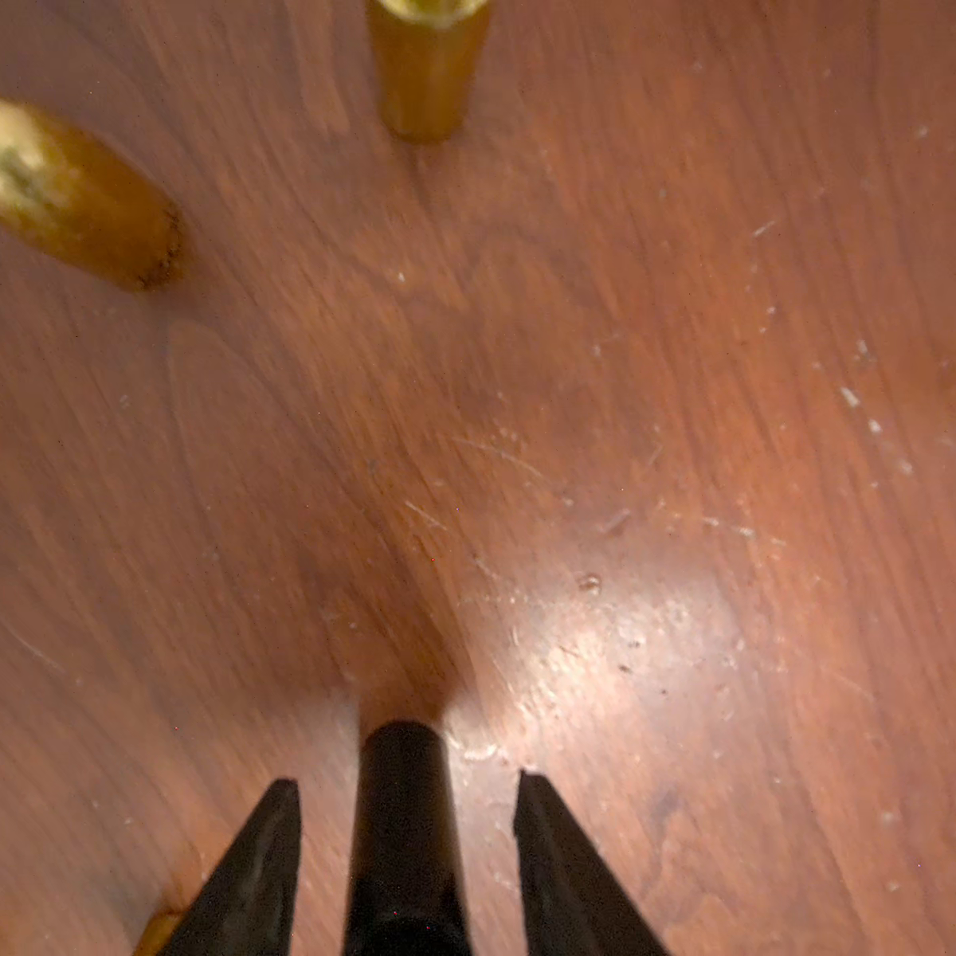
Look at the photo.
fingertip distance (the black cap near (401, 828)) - 6 mm
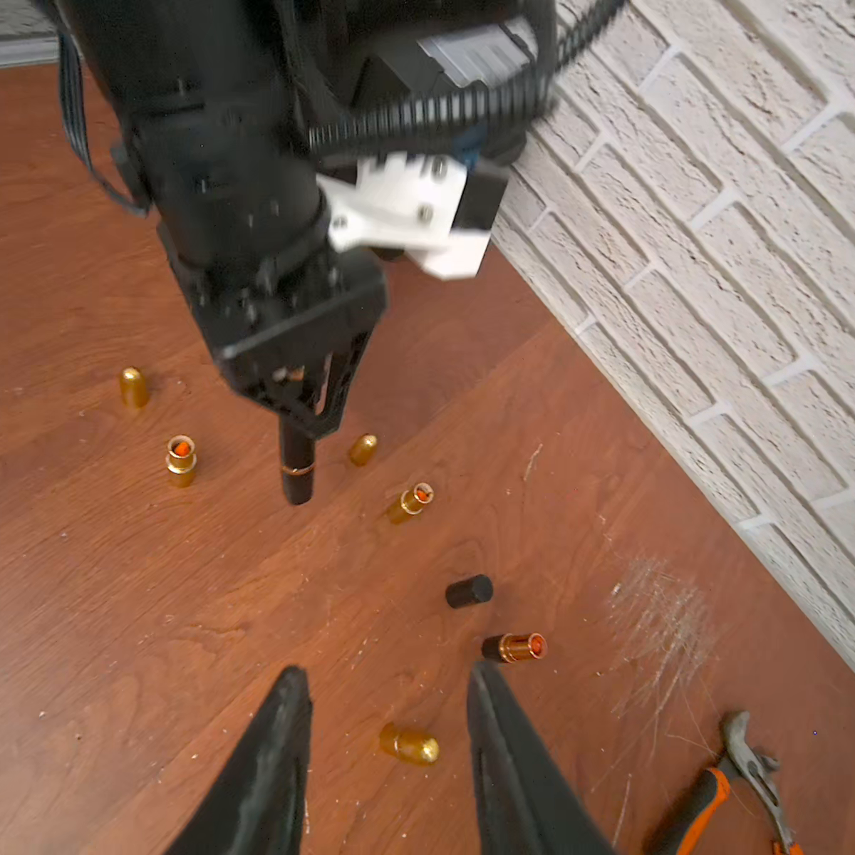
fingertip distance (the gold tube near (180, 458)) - 291 mm
